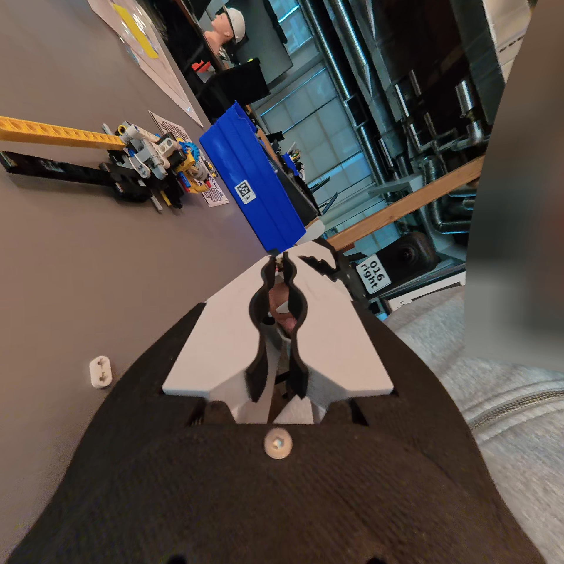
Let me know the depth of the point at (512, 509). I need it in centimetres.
14.0 centimetres
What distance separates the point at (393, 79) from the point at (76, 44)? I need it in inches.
199.0 inches
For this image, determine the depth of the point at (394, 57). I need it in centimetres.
370.2 centimetres
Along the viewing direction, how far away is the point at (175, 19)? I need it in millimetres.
1910 millimetres
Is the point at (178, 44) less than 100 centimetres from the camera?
No
